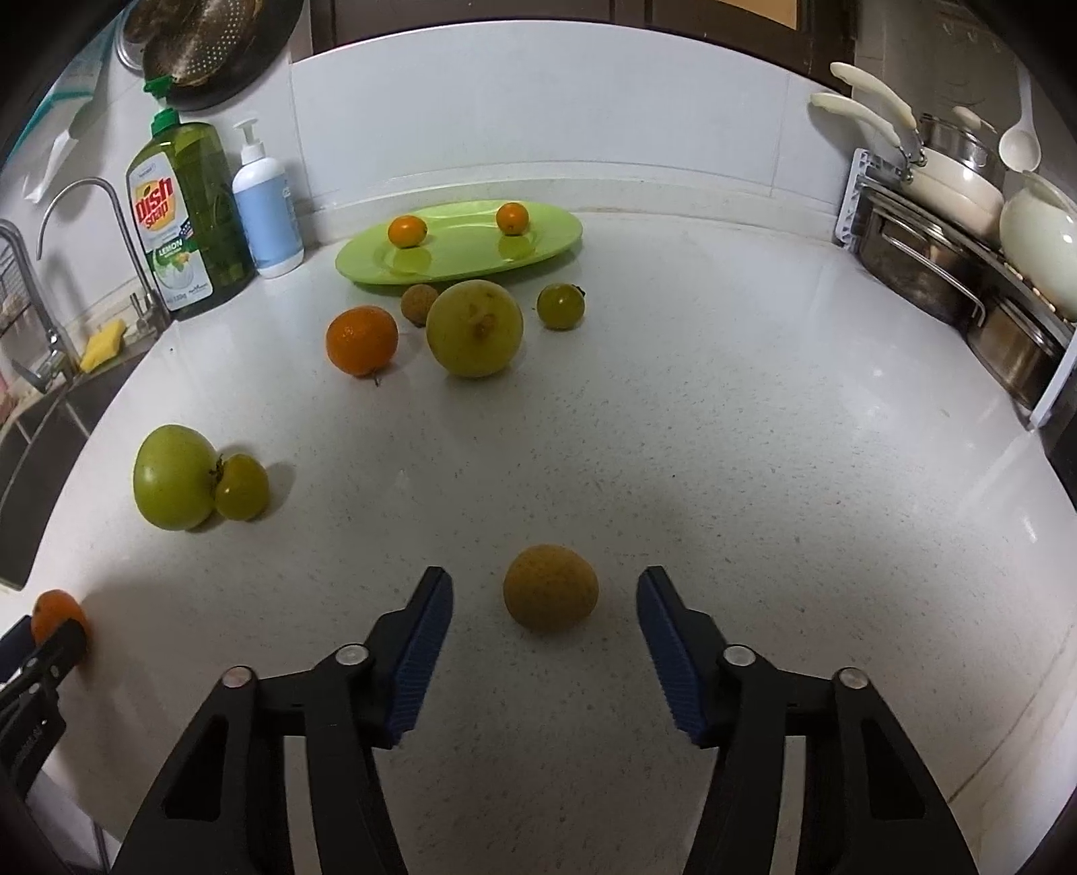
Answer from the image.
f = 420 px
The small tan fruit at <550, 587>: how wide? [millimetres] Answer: Roughly 29 mm.
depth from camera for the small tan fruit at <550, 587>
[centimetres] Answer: Roughly 11.6 cm.
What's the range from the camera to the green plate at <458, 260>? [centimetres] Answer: Roughly 31.3 cm.
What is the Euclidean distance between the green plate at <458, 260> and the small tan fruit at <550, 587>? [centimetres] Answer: Roughly 29.5 cm.
